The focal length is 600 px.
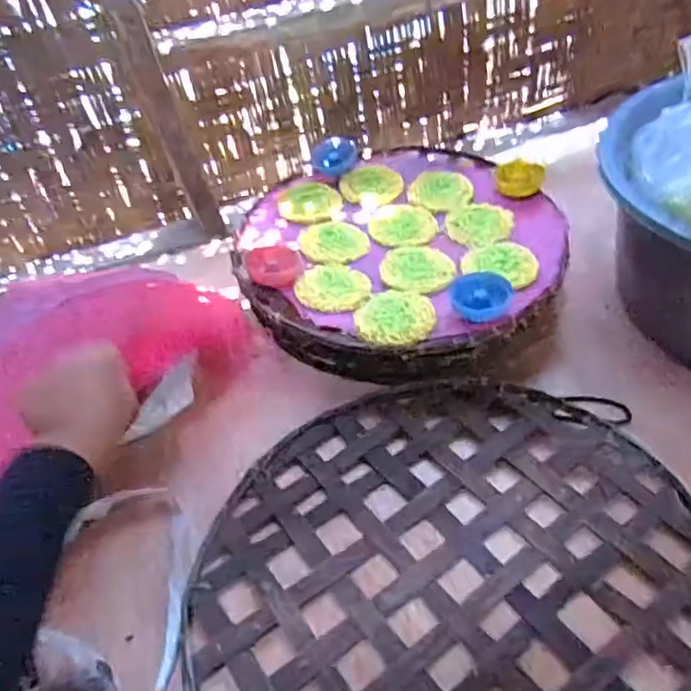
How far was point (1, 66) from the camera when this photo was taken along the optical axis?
809 millimetres

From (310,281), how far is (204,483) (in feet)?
0.765

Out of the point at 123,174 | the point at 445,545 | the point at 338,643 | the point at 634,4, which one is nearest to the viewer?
the point at 338,643

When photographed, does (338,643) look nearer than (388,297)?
Yes

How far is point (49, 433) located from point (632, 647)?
441 mm

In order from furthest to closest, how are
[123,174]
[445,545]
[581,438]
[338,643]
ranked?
[123,174] → [581,438] → [445,545] → [338,643]

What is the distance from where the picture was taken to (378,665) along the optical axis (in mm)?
433

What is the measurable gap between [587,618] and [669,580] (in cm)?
7.0

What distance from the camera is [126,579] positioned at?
19.78 inches

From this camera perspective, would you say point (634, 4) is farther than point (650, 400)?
Yes

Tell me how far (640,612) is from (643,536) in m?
0.060

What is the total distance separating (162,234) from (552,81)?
2.407ft

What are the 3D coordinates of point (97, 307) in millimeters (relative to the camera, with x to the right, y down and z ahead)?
(-304, -46, 735)

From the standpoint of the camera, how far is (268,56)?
922mm

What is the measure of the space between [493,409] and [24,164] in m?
0.755

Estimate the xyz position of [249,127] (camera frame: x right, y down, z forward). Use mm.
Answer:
(-155, -352, 970)

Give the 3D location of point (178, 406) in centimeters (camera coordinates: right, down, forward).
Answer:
(-17.1, 6.3, 61.5)

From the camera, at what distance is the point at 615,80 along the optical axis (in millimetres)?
1117

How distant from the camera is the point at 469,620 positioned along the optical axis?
0.448 metres

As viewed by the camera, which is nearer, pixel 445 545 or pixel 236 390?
pixel 445 545

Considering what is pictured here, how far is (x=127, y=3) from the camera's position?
2.395 feet

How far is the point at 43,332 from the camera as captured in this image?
0.701 m

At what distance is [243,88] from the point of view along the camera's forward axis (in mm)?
938
